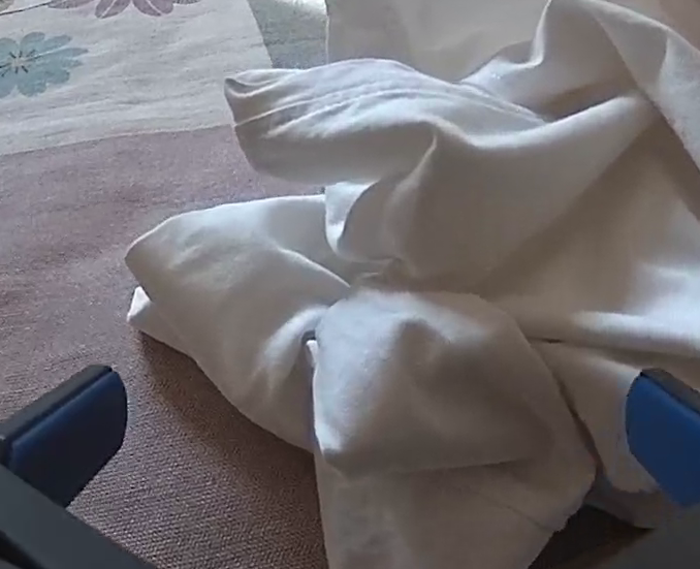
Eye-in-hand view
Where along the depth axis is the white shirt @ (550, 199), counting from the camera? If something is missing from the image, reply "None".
19.8 cm

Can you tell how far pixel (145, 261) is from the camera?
23.2 cm

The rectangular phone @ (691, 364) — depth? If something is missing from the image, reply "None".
None

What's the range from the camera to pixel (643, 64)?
20.6 cm

